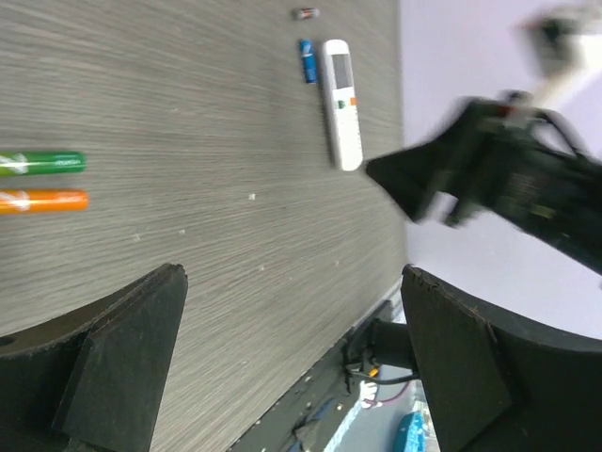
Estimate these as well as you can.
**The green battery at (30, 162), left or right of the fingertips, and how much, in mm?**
From here, 110mm left.

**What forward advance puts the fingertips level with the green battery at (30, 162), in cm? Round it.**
4cm in the pointing direction.

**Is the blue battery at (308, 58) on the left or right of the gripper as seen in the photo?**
Going by the photo, right.

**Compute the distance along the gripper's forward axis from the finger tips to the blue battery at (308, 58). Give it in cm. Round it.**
Estimated 29cm.

